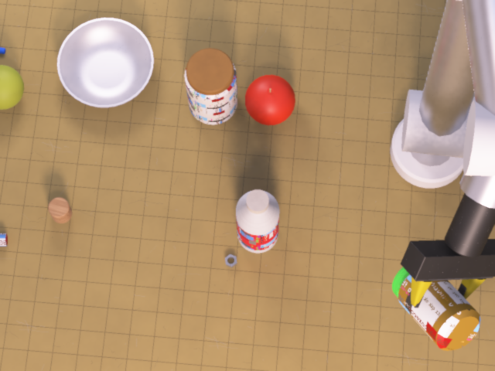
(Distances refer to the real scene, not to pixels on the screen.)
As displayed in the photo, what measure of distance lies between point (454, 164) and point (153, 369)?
517 millimetres

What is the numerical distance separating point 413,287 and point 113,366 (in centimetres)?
49.4

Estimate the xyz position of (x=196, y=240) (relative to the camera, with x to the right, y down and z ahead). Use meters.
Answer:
(-0.073, 0.079, 1.898)

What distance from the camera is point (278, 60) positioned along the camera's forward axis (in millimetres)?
1979

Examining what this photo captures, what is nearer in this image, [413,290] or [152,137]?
[413,290]

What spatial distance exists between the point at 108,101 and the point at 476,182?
659 millimetres

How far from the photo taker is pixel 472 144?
57.57 inches

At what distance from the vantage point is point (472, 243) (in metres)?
1.53

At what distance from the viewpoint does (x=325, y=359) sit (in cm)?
184.6

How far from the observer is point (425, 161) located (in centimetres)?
188.0

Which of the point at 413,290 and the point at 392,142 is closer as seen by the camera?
the point at 413,290

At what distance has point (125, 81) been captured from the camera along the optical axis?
1967 millimetres

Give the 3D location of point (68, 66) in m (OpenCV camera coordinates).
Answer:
(-0.266, -0.177, 1.962)

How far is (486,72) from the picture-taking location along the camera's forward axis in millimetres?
1458

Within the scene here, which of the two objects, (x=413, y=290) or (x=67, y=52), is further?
(x=67, y=52)

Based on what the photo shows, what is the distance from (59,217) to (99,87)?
21.5cm

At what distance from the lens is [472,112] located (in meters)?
1.49
